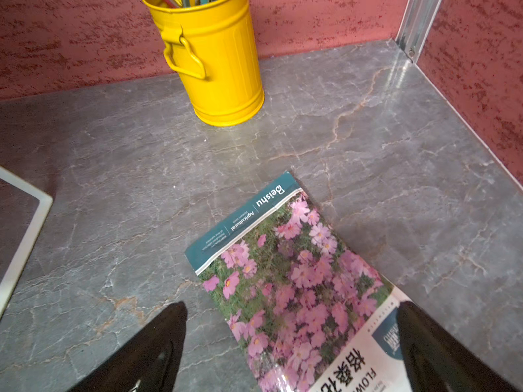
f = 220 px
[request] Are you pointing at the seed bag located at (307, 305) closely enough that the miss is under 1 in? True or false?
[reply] False
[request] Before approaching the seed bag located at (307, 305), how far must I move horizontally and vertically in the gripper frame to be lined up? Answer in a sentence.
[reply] To center the seed bag located at (307, 305) on the tool axis, the gripper moves 14 mm right and 54 mm down.
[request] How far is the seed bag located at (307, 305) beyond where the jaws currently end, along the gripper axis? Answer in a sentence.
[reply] In the pointing direction, the distance still to close between the jaws and the seed bag located at (307, 305) is 47 mm.
